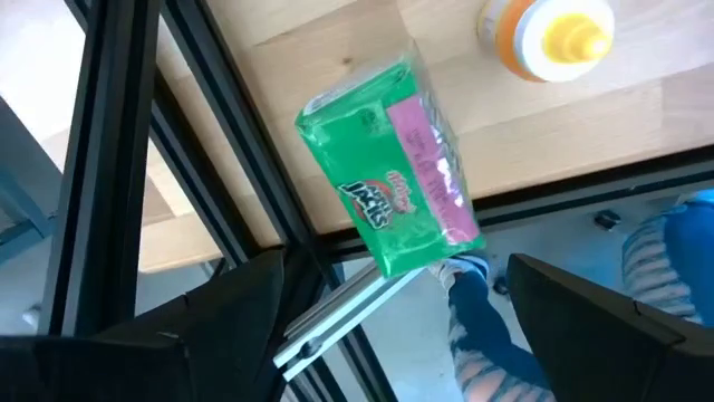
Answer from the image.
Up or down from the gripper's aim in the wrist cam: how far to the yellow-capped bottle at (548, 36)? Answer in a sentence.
In the wrist view, the vertical jog that puts the tool tip in line with the yellow-capped bottle at (548, 36) is 6.7 centimetres up.
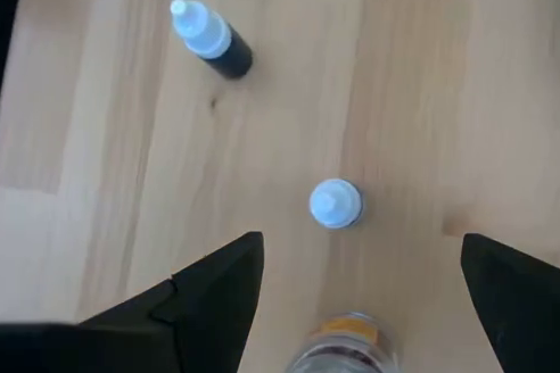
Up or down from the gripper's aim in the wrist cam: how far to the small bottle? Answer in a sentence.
In the wrist view, the vertical jog that puts the tool tip in line with the small bottle is 0.7 centimetres up.
